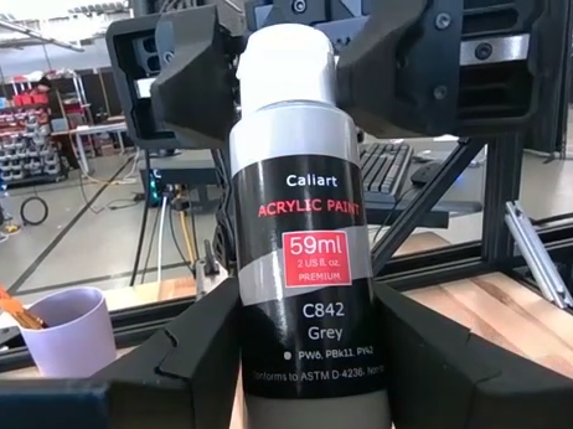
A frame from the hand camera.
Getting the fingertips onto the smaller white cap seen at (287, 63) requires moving 5 millimetres left, 59 millimetres up and 12 millimetres forward.
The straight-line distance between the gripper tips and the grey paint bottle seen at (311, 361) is 28 millimetres.
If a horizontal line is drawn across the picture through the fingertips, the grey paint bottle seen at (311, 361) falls below it.
